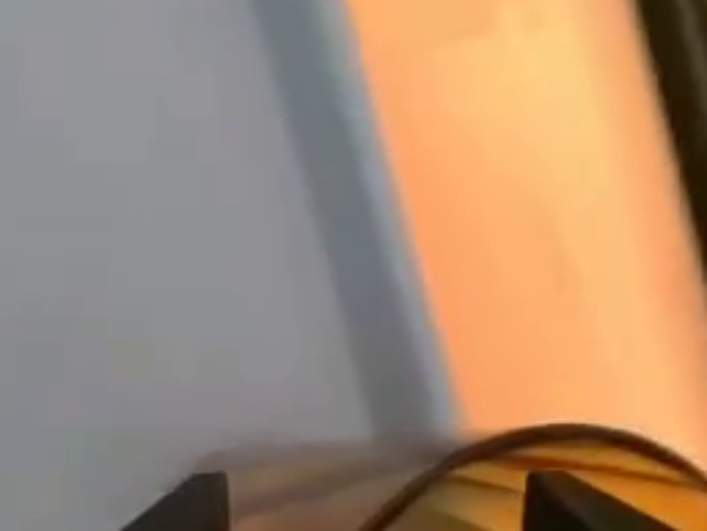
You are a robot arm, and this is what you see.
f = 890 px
Determine whether point (x=320, y=320) is positioned at a distance of less than 20 centimeters from the camera. Return a boolean.
Answer:
false
Please tell me the depth of point (x=246, y=452) as seen from the camera.
Answer:
roughly 26.2 centimeters
For this image, determine the depth of point (x=436, y=433).
Answer:
roughly 27.1 centimeters
What's the range from the camera to point (x=166, y=246)?
Answer:
roughly 26.0 centimeters
Check whether the distance from the camera to point (x=386, y=133) is below 70 centimeters. Return a boolean.
Answer:
true
At what distance from the camera does point (x=199, y=125) appear?
Answer:
roughly 26.9 centimeters
how far is point (x=320, y=320) from point (x=199, y=125) in real life
Answer:
roughly 6.9 centimeters
